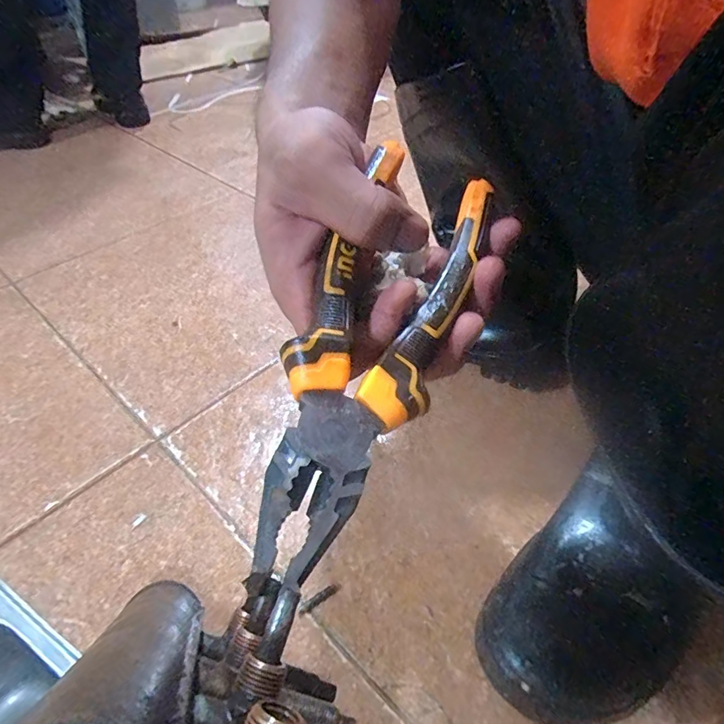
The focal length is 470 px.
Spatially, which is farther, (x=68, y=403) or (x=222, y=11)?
(x=222, y=11)

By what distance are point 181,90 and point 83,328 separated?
1.04m

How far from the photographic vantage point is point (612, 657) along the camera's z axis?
31.3 centimetres

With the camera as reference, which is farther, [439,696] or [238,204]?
[238,204]

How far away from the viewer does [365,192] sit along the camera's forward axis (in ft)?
0.56

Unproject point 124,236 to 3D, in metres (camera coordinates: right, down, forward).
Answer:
(-0.390, -0.206, 0.771)

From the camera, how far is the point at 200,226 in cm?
79.6

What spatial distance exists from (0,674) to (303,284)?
1.137 feet

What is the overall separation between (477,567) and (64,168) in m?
1.09

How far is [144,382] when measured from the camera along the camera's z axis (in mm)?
541

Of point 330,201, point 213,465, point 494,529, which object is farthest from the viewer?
point 213,465

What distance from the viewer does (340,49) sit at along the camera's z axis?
263 mm

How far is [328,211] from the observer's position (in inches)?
6.85

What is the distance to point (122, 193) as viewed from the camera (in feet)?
2.90

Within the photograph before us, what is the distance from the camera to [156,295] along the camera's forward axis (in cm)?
65.9

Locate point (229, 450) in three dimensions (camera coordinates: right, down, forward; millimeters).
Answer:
(-134, 90, 477)

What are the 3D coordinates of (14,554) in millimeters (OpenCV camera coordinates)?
(-299, 165, 403)

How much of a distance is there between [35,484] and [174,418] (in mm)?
136

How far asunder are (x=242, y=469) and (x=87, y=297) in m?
0.39

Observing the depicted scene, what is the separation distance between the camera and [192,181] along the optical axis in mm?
925

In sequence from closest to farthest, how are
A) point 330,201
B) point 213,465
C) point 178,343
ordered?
1. point 330,201
2. point 213,465
3. point 178,343

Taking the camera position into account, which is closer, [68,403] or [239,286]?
[68,403]

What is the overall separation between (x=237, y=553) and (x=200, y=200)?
0.68m
